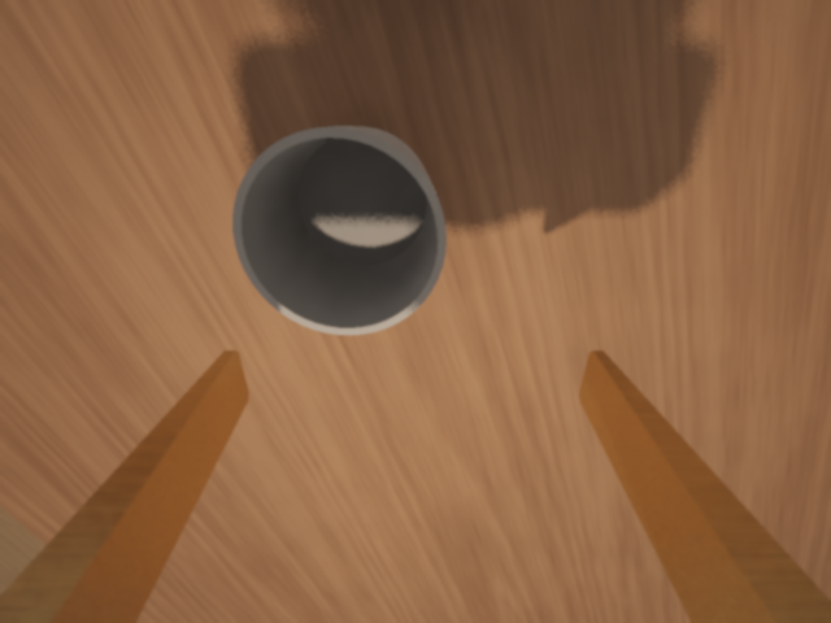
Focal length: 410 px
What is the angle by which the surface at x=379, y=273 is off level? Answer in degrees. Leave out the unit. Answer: 87
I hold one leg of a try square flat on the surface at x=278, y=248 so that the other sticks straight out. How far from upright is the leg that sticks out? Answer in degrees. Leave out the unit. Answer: 87
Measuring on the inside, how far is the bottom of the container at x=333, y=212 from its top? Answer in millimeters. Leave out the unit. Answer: 54
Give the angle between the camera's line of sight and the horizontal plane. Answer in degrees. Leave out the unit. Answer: 63
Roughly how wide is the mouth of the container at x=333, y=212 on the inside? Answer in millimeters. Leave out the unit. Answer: 59
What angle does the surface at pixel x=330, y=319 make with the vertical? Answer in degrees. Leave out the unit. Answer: 3
